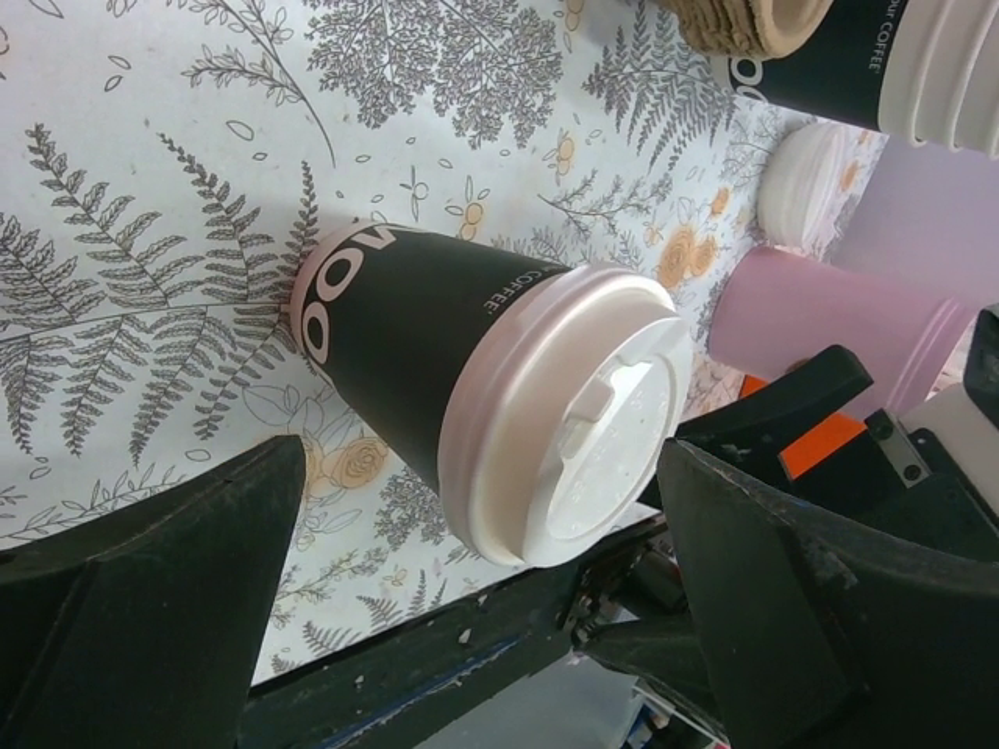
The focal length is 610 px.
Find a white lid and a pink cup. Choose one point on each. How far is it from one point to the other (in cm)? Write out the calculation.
White lid: pixel (567, 401), depth: about 13.3 cm
Pink cup: pixel (789, 305), depth: about 45.6 cm
Gap in the image plane: about 21.8 cm
Depth gap = 45.6 - 13.3 = 32.3 cm
Distance = sqrt(gap in the image plane^2 + depth gap^2) = sqrt(21.8^2 + 32.3^2) = 39.0 cm
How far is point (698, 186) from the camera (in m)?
0.385
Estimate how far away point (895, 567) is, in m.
0.072
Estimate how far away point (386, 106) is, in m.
0.208
